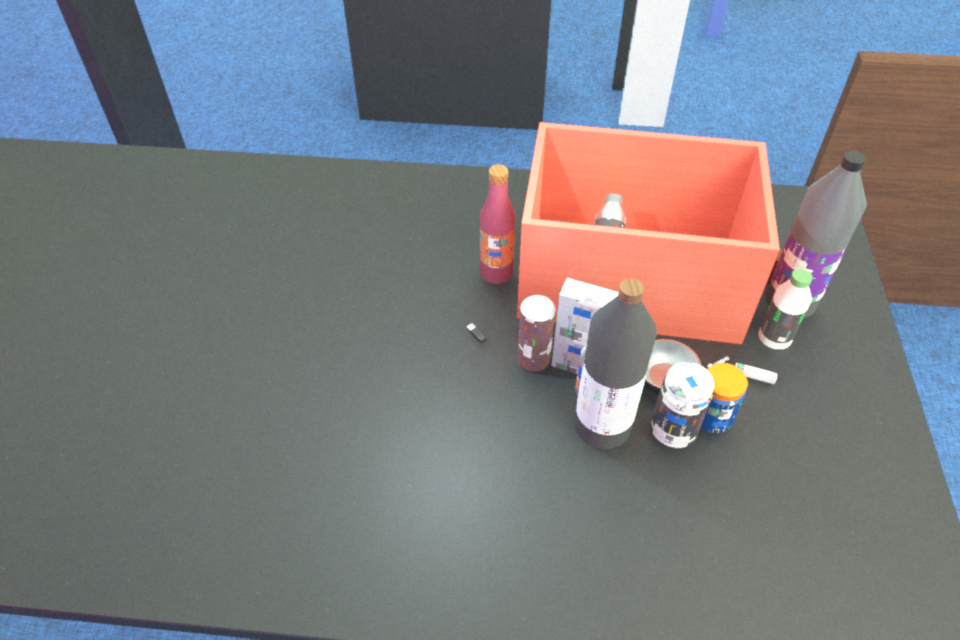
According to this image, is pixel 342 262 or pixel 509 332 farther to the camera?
pixel 342 262

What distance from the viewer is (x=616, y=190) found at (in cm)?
142.3

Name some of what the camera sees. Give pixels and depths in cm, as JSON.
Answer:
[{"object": "bottle", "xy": [823, 228], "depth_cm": 119.8}, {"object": "jar", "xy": [724, 397], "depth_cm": 112.9}]

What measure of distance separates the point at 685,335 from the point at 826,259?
0.249m

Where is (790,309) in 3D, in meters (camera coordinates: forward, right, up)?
(1.233, 0.489, 0.017)

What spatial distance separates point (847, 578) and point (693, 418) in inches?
11.33

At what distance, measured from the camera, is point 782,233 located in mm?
1490

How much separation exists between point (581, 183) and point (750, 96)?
2.305 meters

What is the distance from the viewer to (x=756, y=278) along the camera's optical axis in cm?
119.6

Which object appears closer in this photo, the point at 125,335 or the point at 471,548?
the point at 471,548

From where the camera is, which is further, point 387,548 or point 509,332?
point 509,332

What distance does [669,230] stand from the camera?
4.838ft

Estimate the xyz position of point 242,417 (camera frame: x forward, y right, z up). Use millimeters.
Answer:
(1220, -370, -152)

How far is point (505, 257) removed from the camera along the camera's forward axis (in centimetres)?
136.1

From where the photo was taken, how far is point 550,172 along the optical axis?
1415mm

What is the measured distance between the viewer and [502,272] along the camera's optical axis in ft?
4.549

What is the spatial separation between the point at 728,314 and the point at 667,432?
0.797ft

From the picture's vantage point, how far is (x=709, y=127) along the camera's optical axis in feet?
10.616
